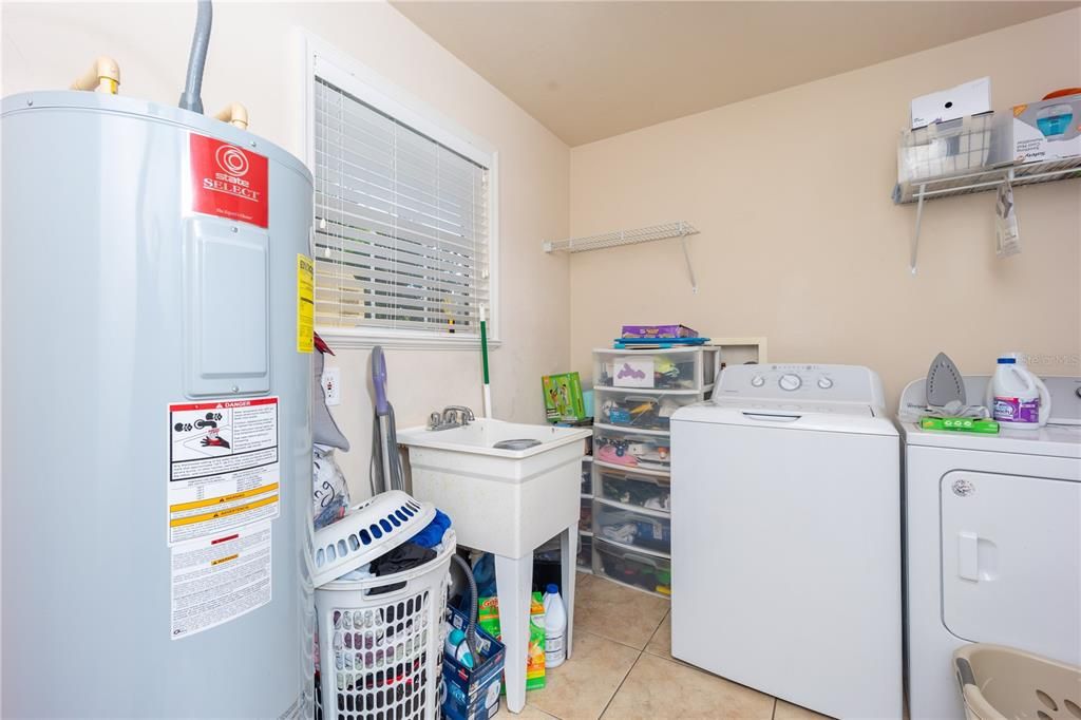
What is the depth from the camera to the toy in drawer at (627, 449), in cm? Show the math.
Edges: (593, 445), (669, 453)
Actual size parallel to the image plane ≈ 38.3 cm
Size in pixels = √((669 - 593)² + (453 - 445)²) = 76 px
Focal length ≈ 460 px
Distance = focal length · actual size / size in pixels = 460 · 38.3 / 76 = 231.8 cm
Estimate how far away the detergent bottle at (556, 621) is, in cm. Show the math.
Edges: (554, 584), (557, 667)
Actual size parallel to the image plane ≈ 30.9 cm
Size in pixels = √((557 - 554)² + (667 - 584)²) = 83 px
Distance = focal length · actual size / size in pixels = 460 · 30.9 / 83 = 171.3 cm
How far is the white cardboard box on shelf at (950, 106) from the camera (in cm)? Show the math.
Edges: (909, 112), (991, 94)
Actual size parallel to the image plane ≈ 30.3 cm
Size in pixels = √((991 - 909)² + (112 - 94)²) = 84 px
Distance = focal length · actual size / size in pixels = 460 · 30.3 / 84 = 165.9 cm
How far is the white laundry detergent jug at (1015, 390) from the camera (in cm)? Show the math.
Edges: (1017, 354), (1017, 427)
Actual size parallel to the image plane ≈ 22.2 cm
Size in pixels = 427 - 354 = 73 px
Distance = focal length · actual size / size in pixels = 460 · 22.2 / 73 = 139.9 cm
